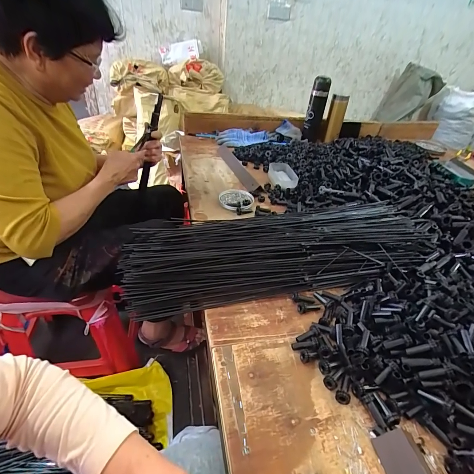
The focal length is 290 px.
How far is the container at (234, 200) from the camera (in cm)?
76.3
